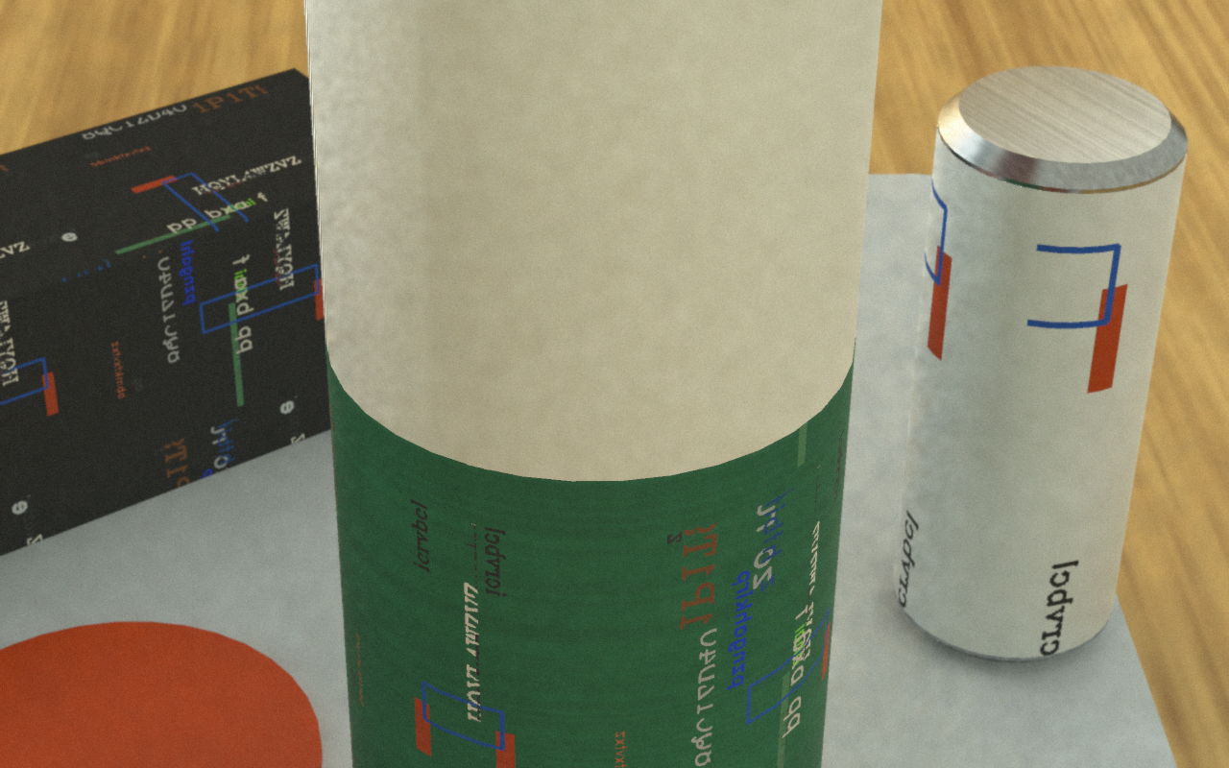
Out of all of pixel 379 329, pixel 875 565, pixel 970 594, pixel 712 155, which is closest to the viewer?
pixel 712 155

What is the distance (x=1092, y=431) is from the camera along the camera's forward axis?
53.1cm

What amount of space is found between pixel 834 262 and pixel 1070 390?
0.554ft

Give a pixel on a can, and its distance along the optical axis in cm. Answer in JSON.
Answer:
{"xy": [1033, 357], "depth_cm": 51.9}

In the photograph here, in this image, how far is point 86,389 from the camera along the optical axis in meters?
0.591

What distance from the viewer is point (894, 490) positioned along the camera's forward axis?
628 millimetres

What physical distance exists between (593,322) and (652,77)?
0.040 meters

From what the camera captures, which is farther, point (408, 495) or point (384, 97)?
point (408, 495)

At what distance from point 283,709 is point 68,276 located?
0.117 m

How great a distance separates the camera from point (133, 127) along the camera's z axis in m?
0.637

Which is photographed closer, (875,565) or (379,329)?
(379,329)

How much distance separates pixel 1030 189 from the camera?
0.498 meters

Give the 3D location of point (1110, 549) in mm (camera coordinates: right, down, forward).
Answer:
(115, 38, 559)

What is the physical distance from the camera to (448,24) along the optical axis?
0.329 meters

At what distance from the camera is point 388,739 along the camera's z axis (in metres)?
0.417

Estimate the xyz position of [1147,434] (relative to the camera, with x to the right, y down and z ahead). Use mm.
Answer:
(144, 14, 653)

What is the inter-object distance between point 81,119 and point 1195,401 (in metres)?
0.373

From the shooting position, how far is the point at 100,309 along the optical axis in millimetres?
583
